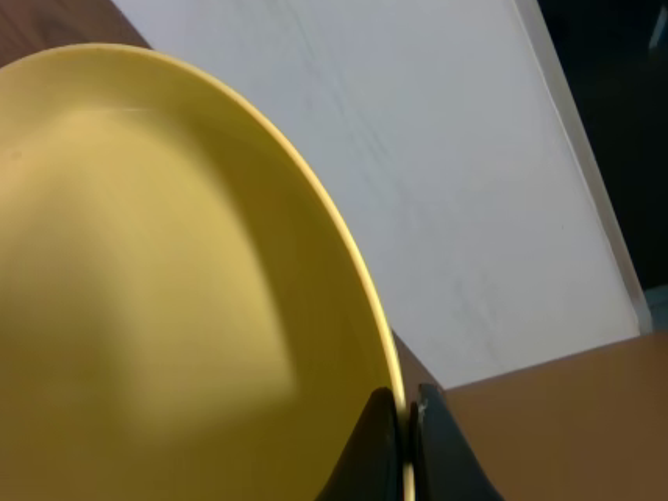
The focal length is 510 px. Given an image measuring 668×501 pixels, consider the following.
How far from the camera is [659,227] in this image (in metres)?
0.837

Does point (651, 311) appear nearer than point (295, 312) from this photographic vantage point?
No

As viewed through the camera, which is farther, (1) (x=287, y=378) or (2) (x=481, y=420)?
(2) (x=481, y=420)

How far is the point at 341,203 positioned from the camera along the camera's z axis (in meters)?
0.689

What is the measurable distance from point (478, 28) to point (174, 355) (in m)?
0.506

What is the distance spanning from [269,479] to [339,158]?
547 millimetres

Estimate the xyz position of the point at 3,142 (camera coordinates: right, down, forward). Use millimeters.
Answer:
(-85, -28, 140)

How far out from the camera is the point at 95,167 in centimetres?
13.7

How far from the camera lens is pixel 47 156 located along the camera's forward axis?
0.141 m

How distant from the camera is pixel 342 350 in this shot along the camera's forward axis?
0.370 ft

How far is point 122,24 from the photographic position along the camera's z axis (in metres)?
0.540

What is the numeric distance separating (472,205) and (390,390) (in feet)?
2.008

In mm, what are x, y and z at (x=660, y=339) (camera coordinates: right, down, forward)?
(547, 150, 790)

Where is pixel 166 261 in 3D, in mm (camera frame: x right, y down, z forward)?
(-41, 3, 132)

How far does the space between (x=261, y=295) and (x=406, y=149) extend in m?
0.528

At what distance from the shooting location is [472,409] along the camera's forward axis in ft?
2.933

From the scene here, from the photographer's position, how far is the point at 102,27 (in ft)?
1.674

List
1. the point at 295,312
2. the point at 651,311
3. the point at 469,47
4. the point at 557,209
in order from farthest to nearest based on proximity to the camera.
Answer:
the point at 651,311 > the point at 557,209 > the point at 469,47 > the point at 295,312

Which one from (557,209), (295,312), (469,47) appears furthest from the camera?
(557,209)

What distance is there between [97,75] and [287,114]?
1.616ft

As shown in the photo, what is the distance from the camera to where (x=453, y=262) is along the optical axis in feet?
2.428

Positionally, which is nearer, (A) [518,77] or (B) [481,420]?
(A) [518,77]

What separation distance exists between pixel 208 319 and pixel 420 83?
0.500 m
